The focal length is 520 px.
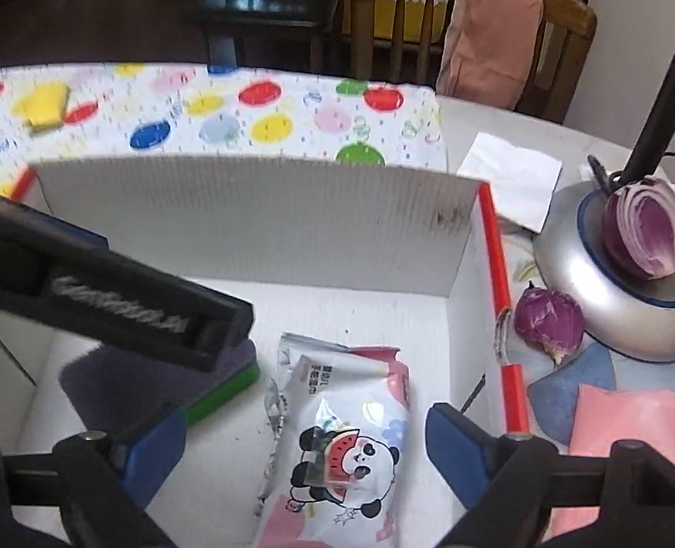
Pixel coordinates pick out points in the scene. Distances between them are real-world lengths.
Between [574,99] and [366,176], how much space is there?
0.798 meters

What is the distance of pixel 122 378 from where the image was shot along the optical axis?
0.267 meters

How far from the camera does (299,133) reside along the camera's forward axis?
18.13 inches

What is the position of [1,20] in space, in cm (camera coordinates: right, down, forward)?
(-207.1, -162.5, 244.7)

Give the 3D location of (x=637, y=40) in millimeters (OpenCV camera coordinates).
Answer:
(449, -348, 615)

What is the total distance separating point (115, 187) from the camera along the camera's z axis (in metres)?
0.288

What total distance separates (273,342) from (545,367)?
0.586 ft

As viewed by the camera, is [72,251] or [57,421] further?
[57,421]

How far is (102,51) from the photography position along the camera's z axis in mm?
2044

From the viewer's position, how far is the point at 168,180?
285mm

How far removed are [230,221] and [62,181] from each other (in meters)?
0.110

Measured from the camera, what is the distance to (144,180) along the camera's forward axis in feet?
0.938

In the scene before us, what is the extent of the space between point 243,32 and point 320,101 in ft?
3.481

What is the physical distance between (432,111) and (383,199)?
0.239m

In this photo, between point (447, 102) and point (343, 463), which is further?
point (447, 102)

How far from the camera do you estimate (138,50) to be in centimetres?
203.2

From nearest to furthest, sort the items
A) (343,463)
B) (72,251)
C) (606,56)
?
(72,251) → (343,463) → (606,56)

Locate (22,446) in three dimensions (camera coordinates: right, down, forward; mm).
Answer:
(-193, 106, 263)

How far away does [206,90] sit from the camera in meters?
0.503

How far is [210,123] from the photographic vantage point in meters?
0.468

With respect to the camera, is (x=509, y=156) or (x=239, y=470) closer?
(x=239, y=470)

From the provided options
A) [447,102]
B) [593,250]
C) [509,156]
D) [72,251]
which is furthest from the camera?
[447,102]

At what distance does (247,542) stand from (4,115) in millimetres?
532
